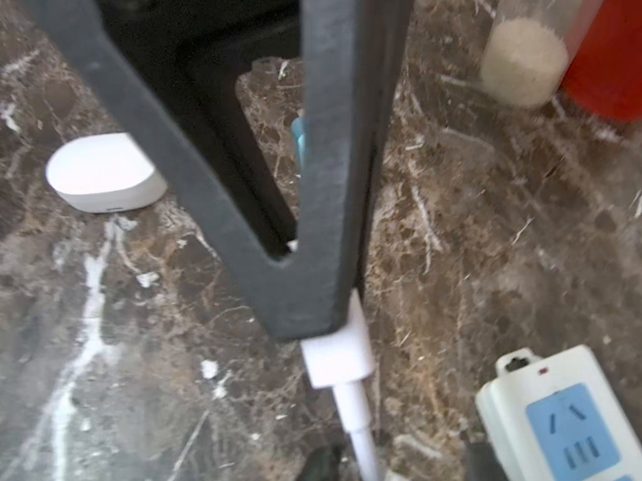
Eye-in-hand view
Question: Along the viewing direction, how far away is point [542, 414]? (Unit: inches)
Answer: 7.1

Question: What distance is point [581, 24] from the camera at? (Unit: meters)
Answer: 0.247

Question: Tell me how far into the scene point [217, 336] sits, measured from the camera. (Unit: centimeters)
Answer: 24.3

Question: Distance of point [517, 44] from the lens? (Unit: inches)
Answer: 10.7

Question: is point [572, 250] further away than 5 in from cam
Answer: Yes

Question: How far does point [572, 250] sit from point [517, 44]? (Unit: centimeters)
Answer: 13.9

